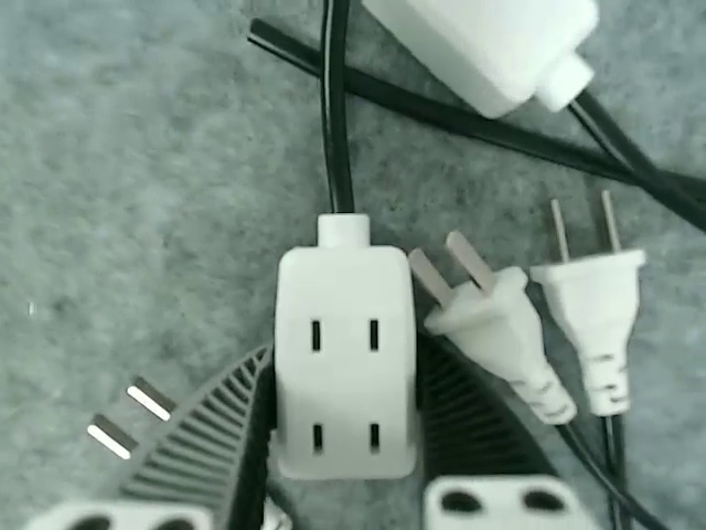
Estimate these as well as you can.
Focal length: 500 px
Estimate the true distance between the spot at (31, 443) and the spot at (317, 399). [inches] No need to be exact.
Roughly 2 inches in a straight line.
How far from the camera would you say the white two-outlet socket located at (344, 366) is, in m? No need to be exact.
That's 0.09 metres.
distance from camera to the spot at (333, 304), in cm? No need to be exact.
Depth: 8 centimetres.
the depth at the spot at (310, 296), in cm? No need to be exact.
That's 8 centimetres.
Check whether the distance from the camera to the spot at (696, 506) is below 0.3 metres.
yep
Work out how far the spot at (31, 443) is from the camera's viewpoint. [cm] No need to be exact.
That's 10 centimetres.
